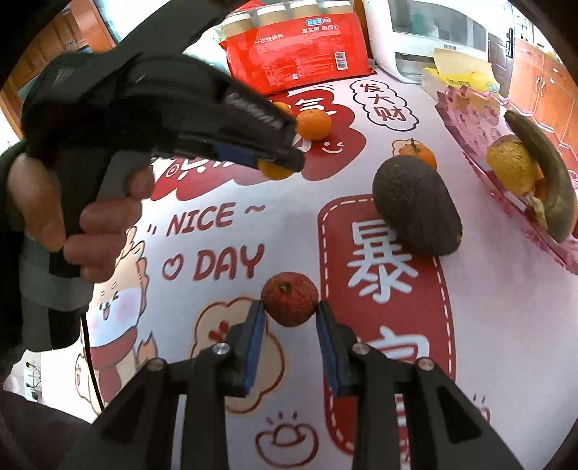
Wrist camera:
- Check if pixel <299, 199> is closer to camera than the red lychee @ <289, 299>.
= Nope.
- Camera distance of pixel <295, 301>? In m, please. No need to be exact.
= 0.11
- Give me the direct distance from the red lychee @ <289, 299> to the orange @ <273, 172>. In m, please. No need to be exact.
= 0.10
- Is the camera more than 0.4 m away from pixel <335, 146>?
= Nope.
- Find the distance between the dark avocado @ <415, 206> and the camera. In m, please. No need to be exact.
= 0.13
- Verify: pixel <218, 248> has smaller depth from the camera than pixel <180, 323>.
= Nope.
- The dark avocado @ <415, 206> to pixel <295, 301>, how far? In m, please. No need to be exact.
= 0.10
